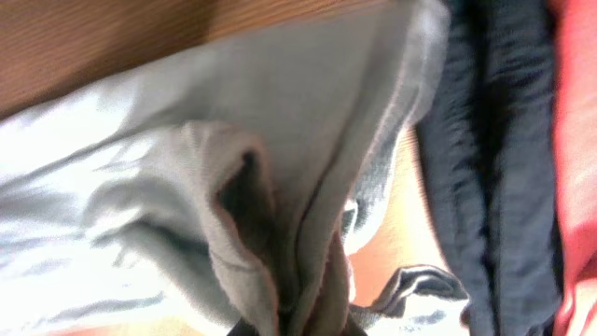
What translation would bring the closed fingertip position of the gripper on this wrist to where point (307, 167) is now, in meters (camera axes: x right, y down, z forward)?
(0.006, -0.035, 0.055)

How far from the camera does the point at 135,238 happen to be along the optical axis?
0.188 m

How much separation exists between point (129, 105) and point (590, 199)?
0.235 m

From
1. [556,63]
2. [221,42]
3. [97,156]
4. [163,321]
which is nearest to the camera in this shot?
[556,63]

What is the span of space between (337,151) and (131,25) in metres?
0.120

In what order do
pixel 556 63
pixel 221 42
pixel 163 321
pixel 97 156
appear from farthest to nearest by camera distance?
pixel 163 321 → pixel 97 156 → pixel 221 42 → pixel 556 63

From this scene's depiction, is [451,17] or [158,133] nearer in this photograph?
[451,17]

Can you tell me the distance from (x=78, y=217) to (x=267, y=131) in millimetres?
140

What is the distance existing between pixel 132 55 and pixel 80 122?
5.0 centimetres

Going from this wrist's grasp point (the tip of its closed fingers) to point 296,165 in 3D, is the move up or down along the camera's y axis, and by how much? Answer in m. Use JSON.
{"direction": "up", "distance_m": 0.036}

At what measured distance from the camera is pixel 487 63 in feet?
0.413

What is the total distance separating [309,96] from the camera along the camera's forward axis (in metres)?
0.151

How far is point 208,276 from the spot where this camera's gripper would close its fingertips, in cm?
11.4

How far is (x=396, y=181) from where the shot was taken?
0.181m

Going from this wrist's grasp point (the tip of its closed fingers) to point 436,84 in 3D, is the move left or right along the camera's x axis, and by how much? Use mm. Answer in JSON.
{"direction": "right", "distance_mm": 66}

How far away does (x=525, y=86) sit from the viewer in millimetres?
120

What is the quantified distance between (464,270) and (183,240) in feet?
0.587

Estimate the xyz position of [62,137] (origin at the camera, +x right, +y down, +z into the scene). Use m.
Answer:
(-0.135, -0.017, 0.173)

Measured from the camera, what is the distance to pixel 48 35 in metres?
0.155

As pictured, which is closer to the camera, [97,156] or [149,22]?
[149,22]

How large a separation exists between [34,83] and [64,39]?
0.117ft

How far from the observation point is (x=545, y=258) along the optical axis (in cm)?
16.6

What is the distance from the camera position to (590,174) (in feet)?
0.449

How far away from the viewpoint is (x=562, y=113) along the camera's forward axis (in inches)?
4.87

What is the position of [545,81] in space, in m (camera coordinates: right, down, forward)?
(0.098, -0.033, 0.117)

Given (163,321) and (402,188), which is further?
(163,321)

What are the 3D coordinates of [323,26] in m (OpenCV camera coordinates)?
(0.013, -0.065, 0.140)
